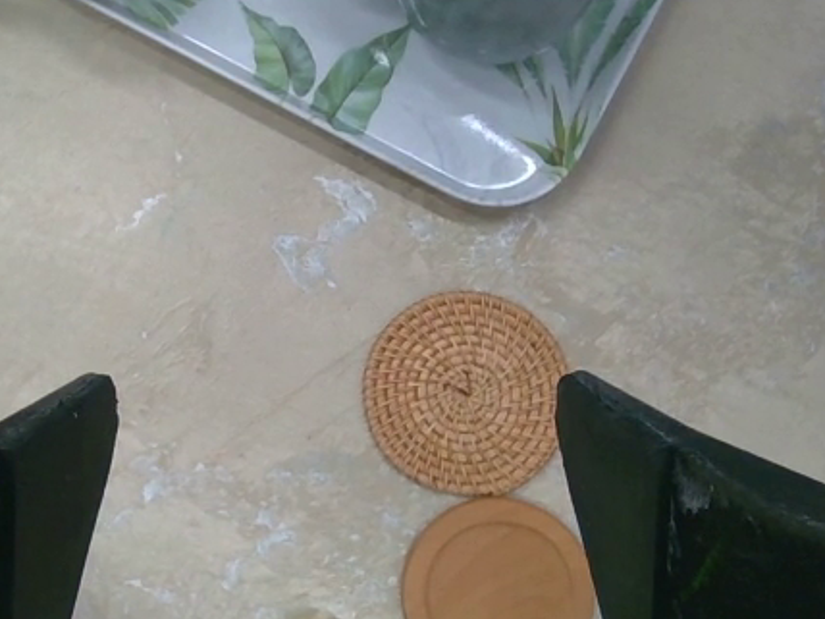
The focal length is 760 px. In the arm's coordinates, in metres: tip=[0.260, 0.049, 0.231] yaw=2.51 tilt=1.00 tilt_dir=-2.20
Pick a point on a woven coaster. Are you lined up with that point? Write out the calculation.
Woven coaster: pixel (463, 373)
Going straight down, the gripper lands at: (343, 386)
Error right in the image: about 0.057 m
Error up in the image: about 0.006 m
Image right, in the arm's axes = (cos(yaw), sin(yaw)) = (cos(2.51), sin(2.51)) = (-0.807, 0.590)
Image up, in the arm's axes = (-sin(yaw), cos(yaw)) = (-0.590, -0.807)
Move = error right * image right + error up * image up = 0.057 * (-0.807, 0.590) + 0.006 * (-0.590, -0.807) = (-0.050, 0.029) m
Target = tip + move = (0.260, 0.049) + (-0.050, 0.029) = (0.210, 0.078) m
Length of the move = sqrt((-0.050)^2 + 0.029^2) = 0.058 m
Lined up (within 0.02 m)? 0.058 >= 0.02, so no
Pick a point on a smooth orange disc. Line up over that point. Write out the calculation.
Smooth orange disc: pixel (496, 592)
Going straight down, the gripper lands at: (343, 386)
Error right in the image: about 0.071 m
Error up in the image: about -0.098 m
Image right, in the arm's axes = (cos(yaw), sin(yaw)) = (cos(2.51), sin(2.51)) = (-0.807, 0.590)
Image up, in the arm's axes = (-sin(yaw), cos(yaw)) = (-0.590, -0.807)
Move = error right * image right + error up * image up = 0.071 * (-0.807, 0.590) + (-0.098) * (-0.590, -0.807) = (0.001, 0.121) m
Target = tip + move = (0.260, 0.049) + (0.001, 0.121) = (0.261, 0.170) m
Length of the move = sqrt(0.001^2 + 0.121^2) = 0.121 m
Lined up before moving (within 0.02 m)? 0.121 >= 0.02, so no
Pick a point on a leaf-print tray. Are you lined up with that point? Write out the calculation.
Leaf-print tray: pixel (303, 29)
Going straight down, the gripper lands at: (343, 386)
Error right in the image: about -0.018 m
Error up in the image: about 0.177 m
Image right, in the arm's axes = (cos(yaw), sin(yaw)) = (cos(2.51), sin(2.51)) = (-0.807, 0.590)
Image up, in the arm's axes = (-sin(yaw), cos(yaw)) = (-0.590, -0.807)
Move = error right * image right + error up * image up = -0.018 * (-0.807, 0.590) + 0.177 * (-0.590, -0.807) = (-0.090, -0.153) m
Target = tip + move = (0.260, 0.049) + (-0.090, -0.153) = (0.170, -0.104) m
Length of the move = sqrt((-0.090)^2 + (-0.153)^2) = 0.178 m
Lined up (within 0.02 m)? 0.178 >= 0.02, so no
